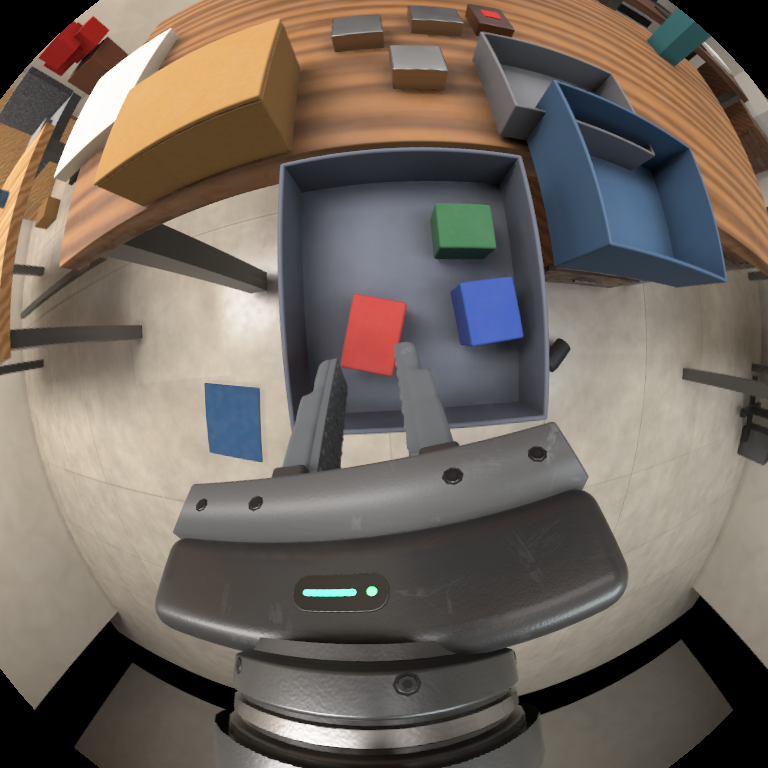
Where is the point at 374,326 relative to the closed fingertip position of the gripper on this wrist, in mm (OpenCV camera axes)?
(1, -28, 30)

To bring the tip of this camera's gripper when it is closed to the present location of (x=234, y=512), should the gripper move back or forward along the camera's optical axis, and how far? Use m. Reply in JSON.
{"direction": "back", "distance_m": 0.090}

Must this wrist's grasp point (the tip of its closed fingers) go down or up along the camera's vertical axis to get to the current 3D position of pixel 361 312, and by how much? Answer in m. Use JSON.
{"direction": "up", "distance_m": 0.037}

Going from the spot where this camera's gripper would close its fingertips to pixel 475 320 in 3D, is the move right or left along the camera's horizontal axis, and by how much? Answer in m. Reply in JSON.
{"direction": "right", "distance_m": 0.068}

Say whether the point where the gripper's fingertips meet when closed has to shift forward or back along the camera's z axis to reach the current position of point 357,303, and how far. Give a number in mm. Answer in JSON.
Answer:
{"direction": "forward", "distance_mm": 28}

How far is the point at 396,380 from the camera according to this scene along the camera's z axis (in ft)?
0.741

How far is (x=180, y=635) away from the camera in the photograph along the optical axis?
1399mm

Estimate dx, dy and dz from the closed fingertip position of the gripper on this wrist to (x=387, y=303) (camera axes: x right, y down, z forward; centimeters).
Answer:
(1.0, -4.3, 2.8)

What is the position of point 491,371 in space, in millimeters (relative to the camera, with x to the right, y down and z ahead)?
(87, -10, 222)

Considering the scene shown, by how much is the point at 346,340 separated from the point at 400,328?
0.119ft

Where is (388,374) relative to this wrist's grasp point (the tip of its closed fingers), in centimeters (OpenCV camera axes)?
(1.1, 0.3, 3.5)

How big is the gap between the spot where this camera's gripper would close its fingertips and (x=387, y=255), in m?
0.108

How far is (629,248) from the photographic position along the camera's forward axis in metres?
0.130

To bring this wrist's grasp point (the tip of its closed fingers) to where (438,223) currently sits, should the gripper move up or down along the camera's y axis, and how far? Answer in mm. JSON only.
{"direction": "up", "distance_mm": 102}

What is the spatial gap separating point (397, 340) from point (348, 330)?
0.107ft

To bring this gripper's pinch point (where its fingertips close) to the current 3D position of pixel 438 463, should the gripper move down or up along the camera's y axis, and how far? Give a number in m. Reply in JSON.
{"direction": "down", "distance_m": 0.028}

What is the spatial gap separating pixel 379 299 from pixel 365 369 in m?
0.047

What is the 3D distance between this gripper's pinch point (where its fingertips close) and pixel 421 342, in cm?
7.9

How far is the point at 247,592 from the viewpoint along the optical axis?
0.147 feet

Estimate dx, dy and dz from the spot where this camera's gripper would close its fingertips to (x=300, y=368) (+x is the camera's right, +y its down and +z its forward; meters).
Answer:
(-0.054, -0.002, 0.051)
